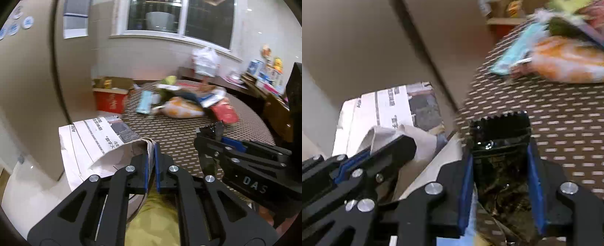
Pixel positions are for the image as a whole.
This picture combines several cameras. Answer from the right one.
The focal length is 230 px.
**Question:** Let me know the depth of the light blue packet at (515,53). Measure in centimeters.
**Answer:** About 29.8 cm.

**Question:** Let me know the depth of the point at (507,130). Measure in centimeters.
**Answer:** About 10.2 cm.

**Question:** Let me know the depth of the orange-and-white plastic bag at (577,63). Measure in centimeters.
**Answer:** About 19.2 cm.

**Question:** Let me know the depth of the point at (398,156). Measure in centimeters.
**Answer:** About 14.7 cm.

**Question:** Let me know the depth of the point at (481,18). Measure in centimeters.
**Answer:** About 111.6 cm.

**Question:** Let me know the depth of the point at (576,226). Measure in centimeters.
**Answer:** About 5.7 cm.

